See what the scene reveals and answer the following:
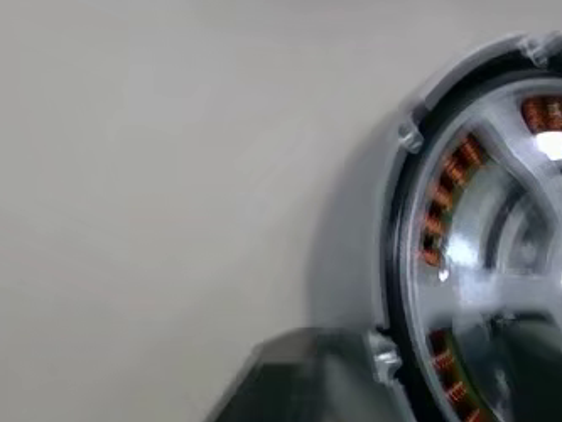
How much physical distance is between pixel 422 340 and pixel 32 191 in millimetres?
66

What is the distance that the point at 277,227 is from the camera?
0.403ft

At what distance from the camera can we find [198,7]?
0.128m

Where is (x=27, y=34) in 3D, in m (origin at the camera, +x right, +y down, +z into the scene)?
(-0.042, -0.029, 0.116)

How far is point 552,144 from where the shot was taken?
0.117m

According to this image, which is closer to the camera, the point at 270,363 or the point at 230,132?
the point at 270,363

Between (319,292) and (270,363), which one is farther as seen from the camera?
(319,292)

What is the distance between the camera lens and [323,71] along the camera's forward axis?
0.134 metres

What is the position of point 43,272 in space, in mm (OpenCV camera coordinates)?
(-37, 10, 106)

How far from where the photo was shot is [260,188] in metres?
0.123

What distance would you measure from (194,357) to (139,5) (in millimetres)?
63

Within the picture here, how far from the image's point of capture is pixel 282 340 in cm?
9.5

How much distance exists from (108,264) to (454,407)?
0.060 metres

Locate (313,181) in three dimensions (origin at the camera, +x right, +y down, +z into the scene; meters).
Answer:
(0.006, -0.006, 0.128)

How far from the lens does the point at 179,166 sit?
11.9 centimetres

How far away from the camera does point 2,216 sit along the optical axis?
10.7 centimetres

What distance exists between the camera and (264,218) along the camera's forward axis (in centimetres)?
12.2

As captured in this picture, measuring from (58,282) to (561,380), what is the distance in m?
0.076

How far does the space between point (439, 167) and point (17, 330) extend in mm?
71

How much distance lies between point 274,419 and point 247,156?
0.202 ft
